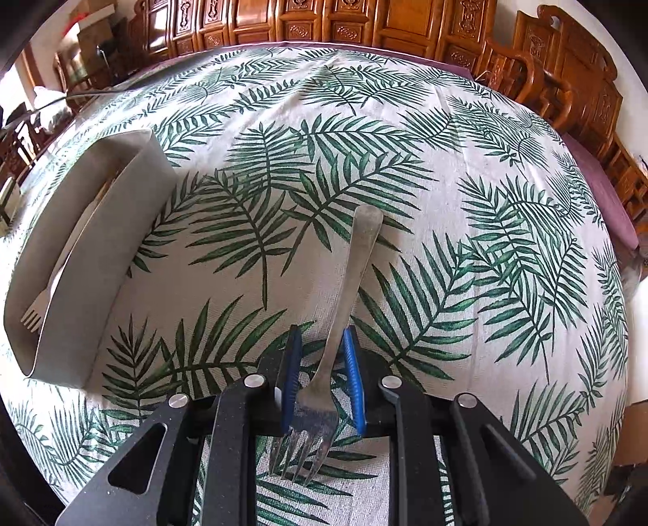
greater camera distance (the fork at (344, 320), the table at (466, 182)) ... The table.
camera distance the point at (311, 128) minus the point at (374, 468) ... 110 mm.
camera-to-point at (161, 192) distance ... 163 mm.
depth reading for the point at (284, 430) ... 67 mm.
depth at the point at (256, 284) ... 142 mm.
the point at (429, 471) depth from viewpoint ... 42 mm.
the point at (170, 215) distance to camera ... 166 mm.
